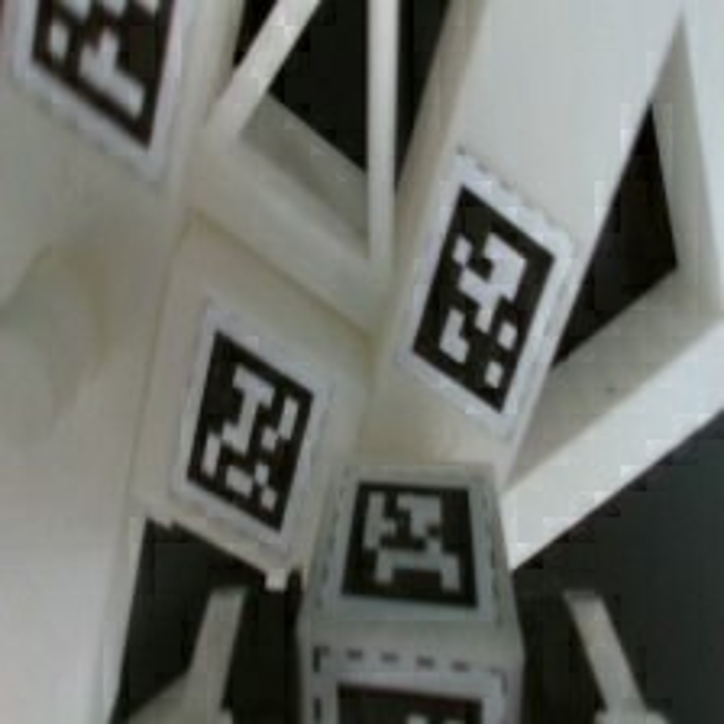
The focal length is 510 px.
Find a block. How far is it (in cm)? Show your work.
Location: (408, 615)
Edge pixels: (305, 594), (512, 594)
Span in pixels = 512 - 305 = 207 px
Physical span ≈ 2.8 cm
Distance = focal length × physical span / span in pixels = 510 × 2.8 / 207 = 6.9 cm
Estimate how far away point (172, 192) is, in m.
0.089
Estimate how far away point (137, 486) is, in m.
0.102
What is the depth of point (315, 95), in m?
0.182
